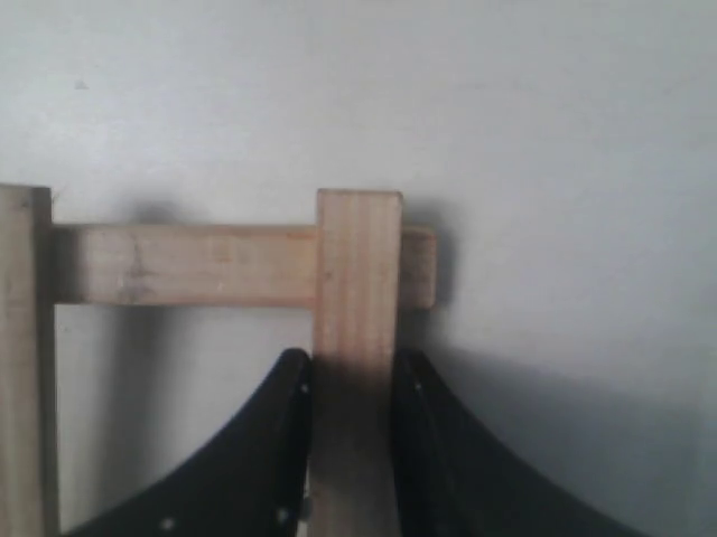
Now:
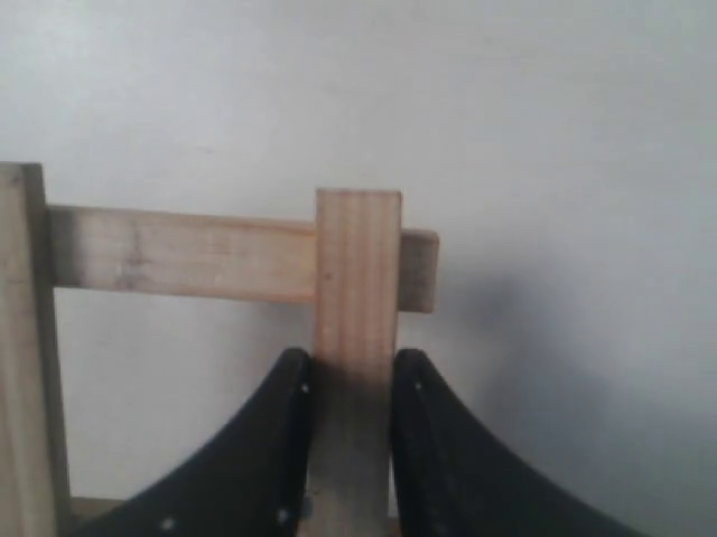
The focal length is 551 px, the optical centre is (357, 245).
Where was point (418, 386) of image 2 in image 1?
on the gripper
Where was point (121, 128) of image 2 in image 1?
[330, 90]
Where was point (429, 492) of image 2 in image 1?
on the gripper
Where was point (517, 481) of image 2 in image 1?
on the gripper
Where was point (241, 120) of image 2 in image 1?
[506, 34]
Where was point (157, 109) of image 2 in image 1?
[377, 51]
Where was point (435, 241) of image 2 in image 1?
moved
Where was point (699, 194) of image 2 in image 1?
out of view
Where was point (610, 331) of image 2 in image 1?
out of view
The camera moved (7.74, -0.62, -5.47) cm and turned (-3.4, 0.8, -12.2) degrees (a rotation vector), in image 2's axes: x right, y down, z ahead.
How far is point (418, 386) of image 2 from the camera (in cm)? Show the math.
In image 1: it moves with the camera, so can't triangulate
Estimated depth ≈ 9.3 cm
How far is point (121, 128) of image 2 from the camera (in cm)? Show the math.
In image 1: (330, 90)
Lens distortion: small
Without the rotation = (330, 90) rotated by (3.4, -0.8, 12.2) degrees = (359, 51)
Parallax in x = 359 − 121 = 238 px
Pixels from centre = 359 − 357 = 2 px
Depth = (focal length × move right − pixels from centre × move ahead) ÷ parallax = (551 × 7.74 − 2 × (-5.47)) ÷ 238 = (4264.74 − (-10.94)) ÷ 238 = 4275.68 ÷ 238 = 18.0 cm
